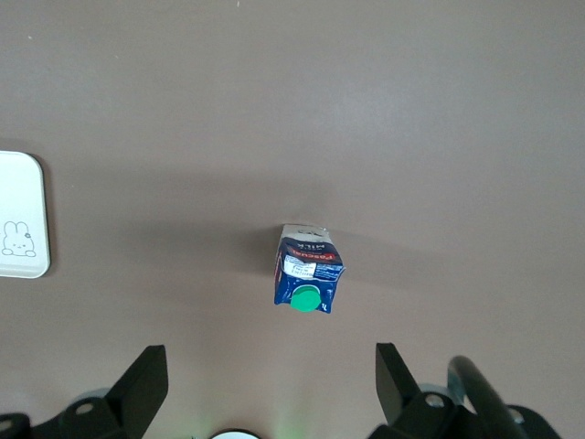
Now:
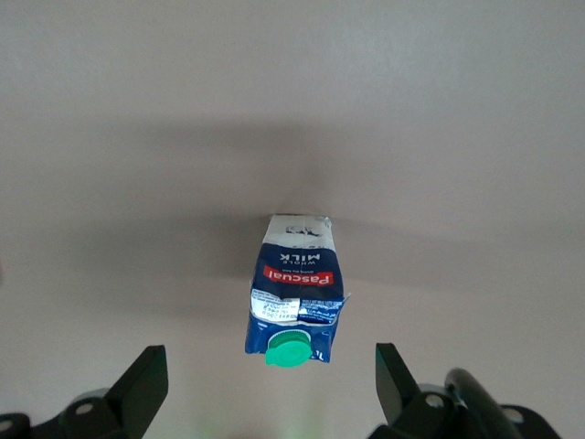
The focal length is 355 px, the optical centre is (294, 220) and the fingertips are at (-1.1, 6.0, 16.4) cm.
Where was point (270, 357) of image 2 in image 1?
[294, 301]
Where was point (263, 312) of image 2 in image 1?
[292, 270]
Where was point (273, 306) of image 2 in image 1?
[299, 266]
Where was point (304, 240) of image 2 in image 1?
[312, 238]
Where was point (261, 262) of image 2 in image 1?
[286, 246]
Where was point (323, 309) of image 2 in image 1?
[330, 270]
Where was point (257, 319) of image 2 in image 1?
[288, 275]
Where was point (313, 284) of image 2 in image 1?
[322, 259]
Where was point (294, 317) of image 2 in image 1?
[311, 275]
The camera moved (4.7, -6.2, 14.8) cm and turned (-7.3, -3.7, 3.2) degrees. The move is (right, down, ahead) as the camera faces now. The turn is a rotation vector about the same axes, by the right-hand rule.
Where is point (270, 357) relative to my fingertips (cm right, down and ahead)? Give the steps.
In image 1: (294, 301)
Lens distortion: small
Without the rotation = (294, 301) rotated by (7.3, 3.7, -3.2) degrees = (320, 254)
Shift in y = 254 − 357 = -103 px
Pixels from centre = 254 − 220 = 34 px
Depth = (focal length × move down − pixels from centre × move ahead) ÷ shift = (355 × (-6.2) − 34 × 14.8) ÷ (-103) = (-2201 − 503.2) ÷ (-103) = -2704.2 ÷ (-103) = 26.3 cm
Right of the camera = (x − centre x) × depth ÷ focal length = (270 − 294) × 26.3 ÷ 355 = -1.8 cm
Down from the camera = (y − centre y) × depth ÷ focal length = (357 − 220) × 26.3 ÷ 355 = 10.1 cm
Offset = (right, down, depth) − fingertips = (-1.8, 10.1, 26.3) − (-1.1, 6.0, 16.4) = (-0.7, 4.1, 9.9) cm
Between the fingers? no
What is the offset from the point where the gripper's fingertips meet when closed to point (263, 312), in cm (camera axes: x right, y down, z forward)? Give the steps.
In image 1: (292, 270)
Lens distortion: small
Without the rotation = (292, 270) rotated by (7.3, 3.7, -3.2) degrees = (316, 224)
Shift in y = 224 − 312 = -88 px
Pixels from centre = 224 − 220 = 4 px
Depth = (focal length × move down − pixels from centre × move ahead) ÷ shift = (355 × (-6.2) − 4 × 14.8) ÷ (-88) = (-2201 − 59.2) ÷ (-88) = -2260.2 ÷ (-88) = 25.7 cm
Right of the camera = (x − centre x) × depth ÷ focal length = (263 − 294) × 25.7 ÷ 355 = -2.2 cm
Down from the camera = (y − centre y) × depth ÷ focal length = (312 − 220) × 25.7 ÷ 355 = 6.7 cm
Offset = (right, down, depth) − fingertips = (-2.2, 6.7, 25.7) − (-1.1, 6.0, 16.4) = (-1.1, 0.7, 9.3) cm
Between the fingers? no
